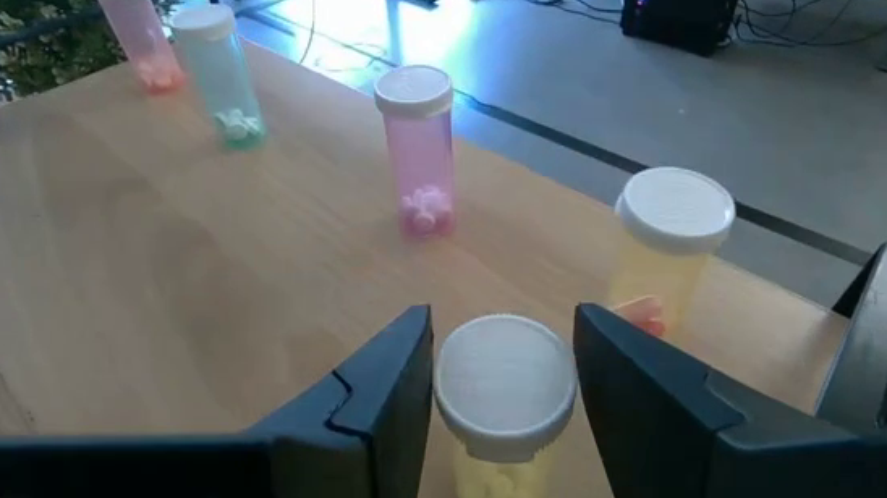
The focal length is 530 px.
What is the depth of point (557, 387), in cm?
9.0
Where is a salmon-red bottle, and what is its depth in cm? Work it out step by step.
Location: (138, 28)
Edges: (118, 40), (158, 18)
Size in pixels = sqrt((158 - 118)**2 + (40 - 18)**2) = 46 px
Actual size ~ 2.4 cm
Depth = focal length * actual size / size in pixels = 530 * 2.4 / 46 = 27.7 cm
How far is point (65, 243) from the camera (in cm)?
21.3
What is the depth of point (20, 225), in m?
0.22
